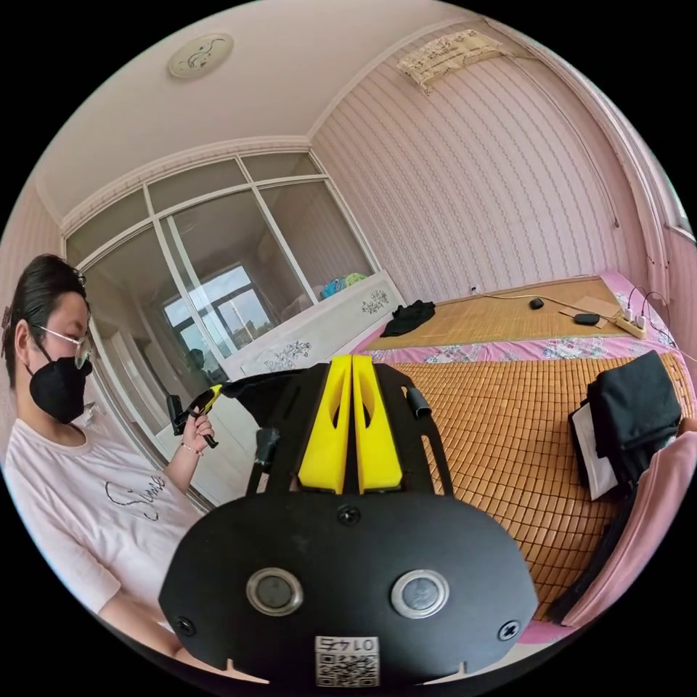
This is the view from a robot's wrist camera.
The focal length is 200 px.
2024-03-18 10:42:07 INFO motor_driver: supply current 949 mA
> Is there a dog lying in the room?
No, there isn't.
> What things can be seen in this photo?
A person in a mask and glasses, a gripper, a bed with a woven mat, dark folded clothing, a power strip with cables, a glass partition and striped wallpaper.
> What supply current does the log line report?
949 mA
> How far from the camera would you say the spot at <276, 292> is, in centimetres? Reply in plain English.
Somewhere near 131.8 cm.
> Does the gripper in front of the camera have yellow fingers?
Yes, it does.
> I want the one farther from the camera, the bed located at <507, 428> or the spot at <309, 349>. Reply in plain English.
The spot at <309, 349> is deeper.
